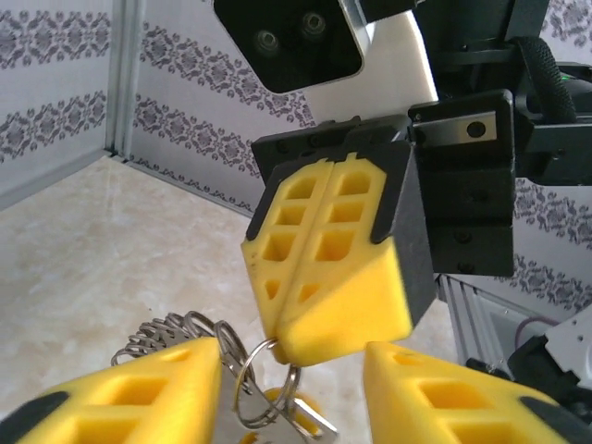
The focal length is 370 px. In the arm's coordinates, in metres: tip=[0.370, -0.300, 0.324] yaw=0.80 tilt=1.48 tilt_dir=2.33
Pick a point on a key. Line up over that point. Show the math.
Key: at (281, 409)
Going straight down, the gripper lands at: (292, 357)
Gap right in the picture ≈ 0.004 m
Gap up in the picture ≈ -0.002 m
Picture right, in the arm's axes = (cos(yaw), sin(yaw)) = (cos(0.80), sin(0.80)) = (0.697, 0.717)
Picture up, in the arm's axes = (-sin(yaw), cos(yaw)) = (-0.717, 0.697)
Move = gap right · picture right + gap up · picture up = 0.004 · (0.697, 0.717) + (-0.002) · (-0.717, 0.697) = (0.004, 0.001) m
Goal = tip + move = (0.370, -0.300) + (0.004, 0.001) = (0.374, -0.299) m
Length of the move = √(0.004² + 0.001²) = 0.004 m
Lined up before the move (within 0.02 m)? 0.004 < 0.02, so yes
